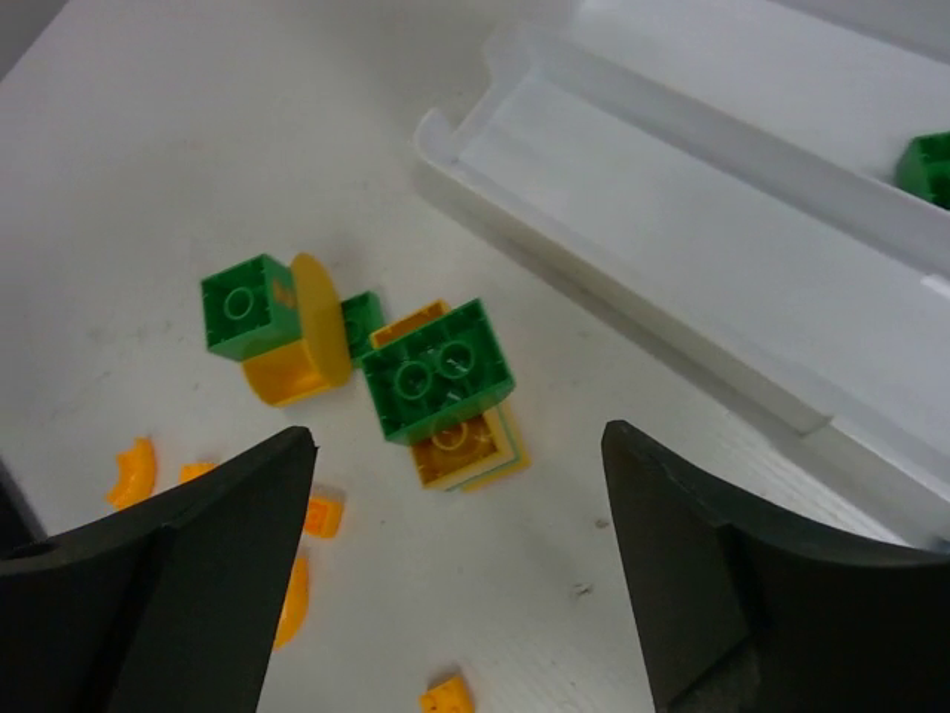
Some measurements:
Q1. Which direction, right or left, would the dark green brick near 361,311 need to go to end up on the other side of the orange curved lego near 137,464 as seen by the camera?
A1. left

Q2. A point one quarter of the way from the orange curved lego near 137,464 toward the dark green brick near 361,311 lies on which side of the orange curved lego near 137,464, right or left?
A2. right

